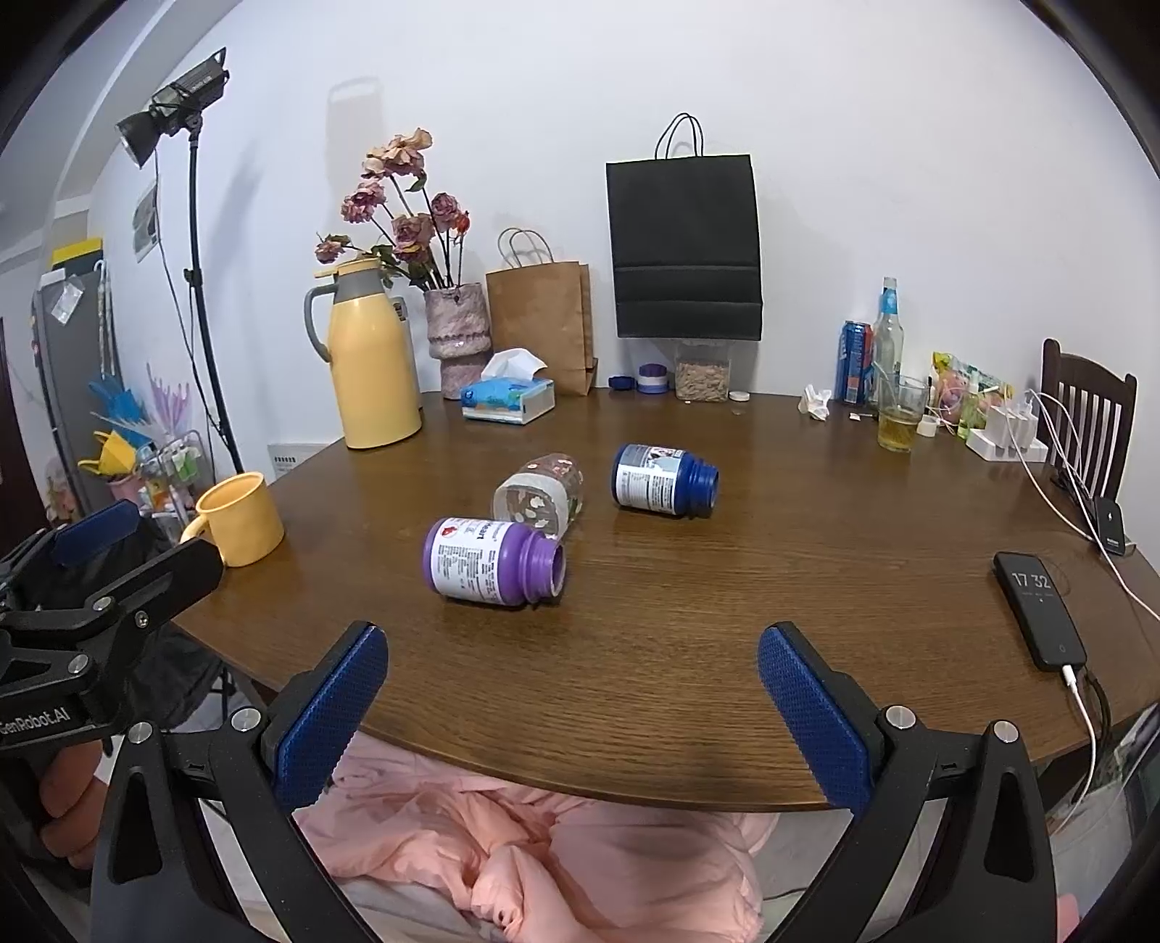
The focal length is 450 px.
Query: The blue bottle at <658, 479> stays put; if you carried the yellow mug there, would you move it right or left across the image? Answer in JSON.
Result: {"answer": "right"}
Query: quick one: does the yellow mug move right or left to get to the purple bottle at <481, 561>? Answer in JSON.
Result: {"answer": "right"}
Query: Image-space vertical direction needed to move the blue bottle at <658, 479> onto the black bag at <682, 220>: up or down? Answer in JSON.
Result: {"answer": "up"}
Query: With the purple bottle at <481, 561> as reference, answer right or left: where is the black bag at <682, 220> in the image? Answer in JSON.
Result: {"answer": "right"}
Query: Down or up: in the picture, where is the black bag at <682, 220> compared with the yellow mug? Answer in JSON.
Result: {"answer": "up"}
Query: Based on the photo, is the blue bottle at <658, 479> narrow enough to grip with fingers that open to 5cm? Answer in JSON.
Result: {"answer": false}
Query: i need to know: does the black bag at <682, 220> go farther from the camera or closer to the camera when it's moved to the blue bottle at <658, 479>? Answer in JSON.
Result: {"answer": "closer"}
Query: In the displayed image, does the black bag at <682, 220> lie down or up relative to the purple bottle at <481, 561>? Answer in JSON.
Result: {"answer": "up"}
